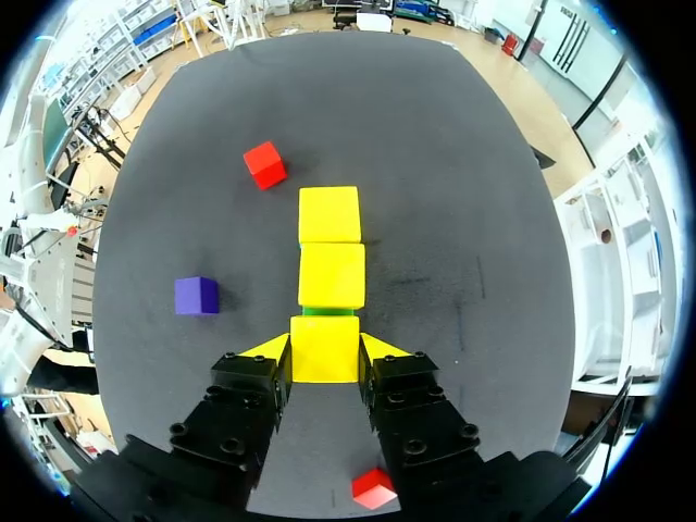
the yellow cube at 324,349 distance from the point at 318,431 = 13 centimeters
depth to the point at 457,98 = 26 centimeters
distance camera to the yellow cube at 324,349 = 9 centimeters
